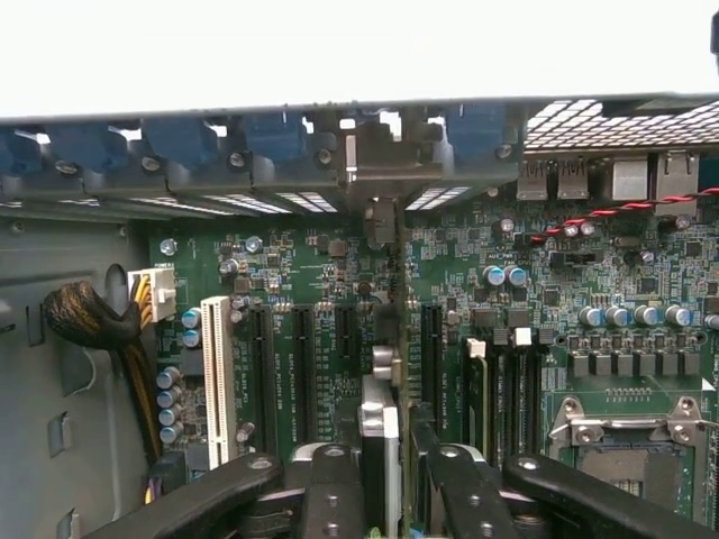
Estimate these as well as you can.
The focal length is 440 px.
(1) What is the depth separation between the surface at (65, 515) and the surface at (282, 331), the farther of the two? No need to be exact.
Solution: 0.05 m.
(2) Camera-to-surface at (412, 254) range? No need to be exact.
Solution: 0.21 m.
(3) is the surface at (197, 284) closer than 0.1 m to the camera
Solution: No.
(4) What is the distance between the camera and the surface at (238, 311)? No need to be exact.
Solution: 0.20 m.
(5) Range to the surface at (530, 435)? No need to be exact.
Solution: 0.21 m.
(6) What is the distance between the camera and the surface at (561, 274)? No need to be exact.
Solution: 0.21 m.
